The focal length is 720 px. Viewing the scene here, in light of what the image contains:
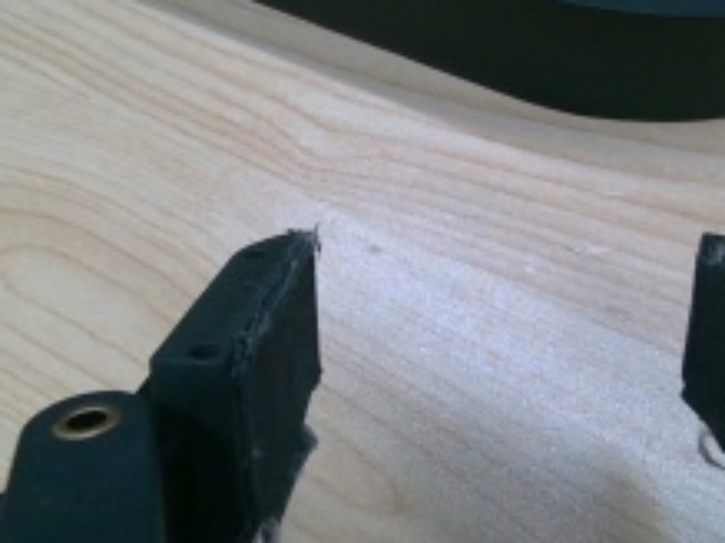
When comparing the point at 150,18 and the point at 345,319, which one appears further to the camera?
the point at 150,18

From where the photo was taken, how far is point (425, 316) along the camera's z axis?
5.50 inches

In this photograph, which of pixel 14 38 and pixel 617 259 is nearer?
pixel 617 259

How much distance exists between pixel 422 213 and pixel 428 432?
0.048 metres

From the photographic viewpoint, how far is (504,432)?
125mm

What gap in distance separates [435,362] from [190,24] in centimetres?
12.1

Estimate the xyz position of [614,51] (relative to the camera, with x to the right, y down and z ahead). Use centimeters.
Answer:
(5.3, -4.6, 14.5)

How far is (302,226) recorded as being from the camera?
156 millimetres

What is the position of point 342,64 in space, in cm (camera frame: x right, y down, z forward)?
(-0.4, -5.2, 18.2)

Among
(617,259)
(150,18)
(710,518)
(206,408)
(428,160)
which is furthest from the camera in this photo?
(150,18)

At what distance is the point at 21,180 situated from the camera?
0.574 ft

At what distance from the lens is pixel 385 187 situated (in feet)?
0.521

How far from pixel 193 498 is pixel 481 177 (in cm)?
10.2

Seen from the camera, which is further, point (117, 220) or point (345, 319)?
point (117, 220)

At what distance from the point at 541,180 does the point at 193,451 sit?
105 millimetres

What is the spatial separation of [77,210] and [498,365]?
10.0cm

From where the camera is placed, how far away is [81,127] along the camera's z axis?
182mm

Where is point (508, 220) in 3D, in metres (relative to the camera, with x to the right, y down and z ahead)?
(0.031, -0.011, 0.149)

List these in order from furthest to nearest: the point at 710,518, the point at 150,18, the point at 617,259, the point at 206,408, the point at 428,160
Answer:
1. the point at 150,18
2. the point at 428,160
3. the point at 617,259
4. the point at 710,518
5. the point at 206,408

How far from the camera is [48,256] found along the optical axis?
161mm

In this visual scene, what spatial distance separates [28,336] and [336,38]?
101 millimetres

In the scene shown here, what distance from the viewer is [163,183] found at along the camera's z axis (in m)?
0.168

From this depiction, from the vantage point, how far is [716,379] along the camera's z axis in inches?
3.51
